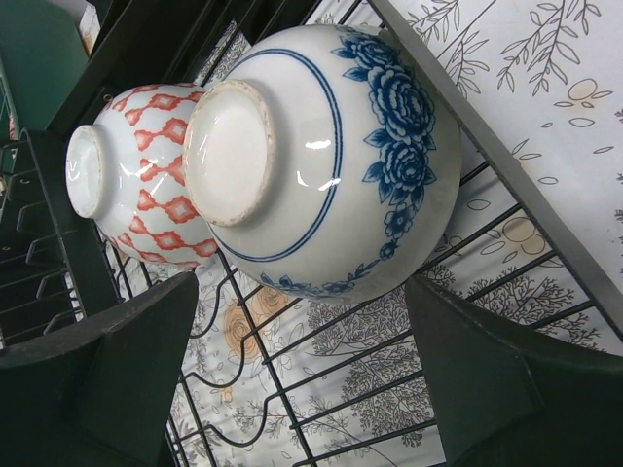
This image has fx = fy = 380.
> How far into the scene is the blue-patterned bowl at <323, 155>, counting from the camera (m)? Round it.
about 0.11 m
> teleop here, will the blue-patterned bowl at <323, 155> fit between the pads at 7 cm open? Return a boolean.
false
